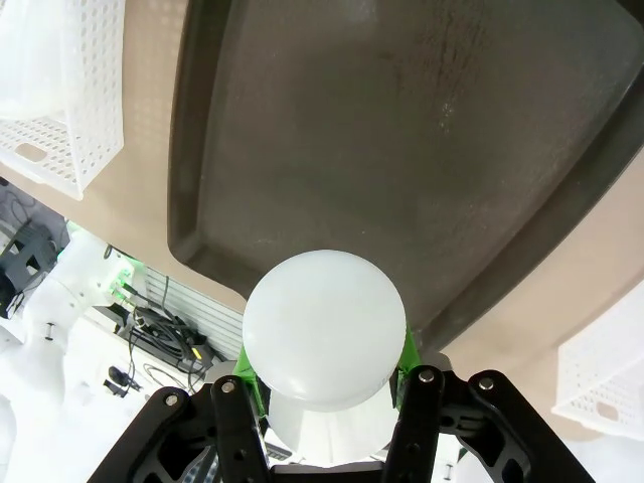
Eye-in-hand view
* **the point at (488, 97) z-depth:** 19.3cm
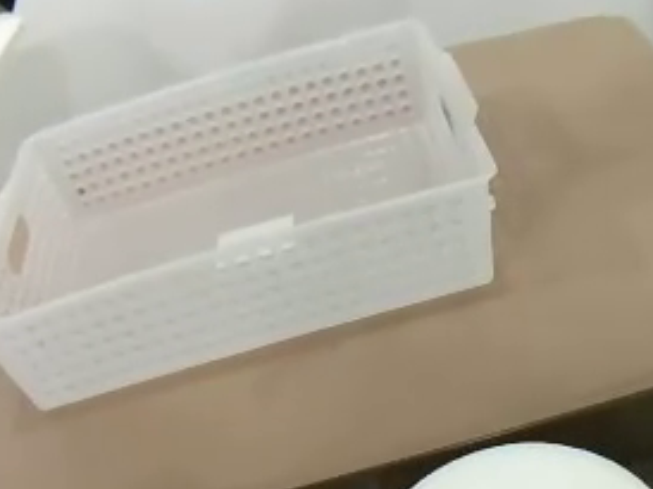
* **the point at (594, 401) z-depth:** 37.1cm
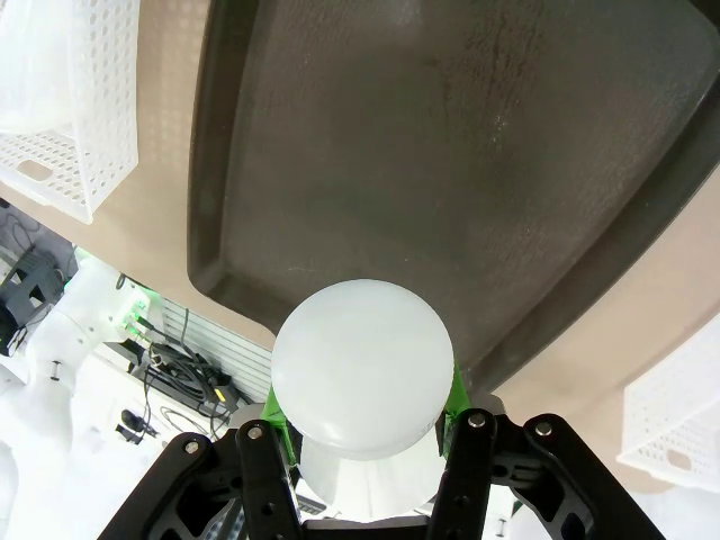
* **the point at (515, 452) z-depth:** 9.6cm
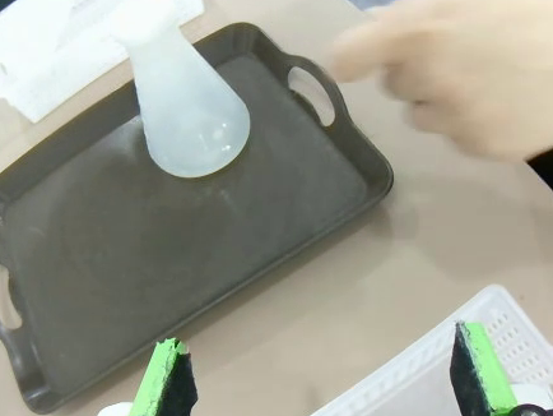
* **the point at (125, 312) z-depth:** 39.5cm
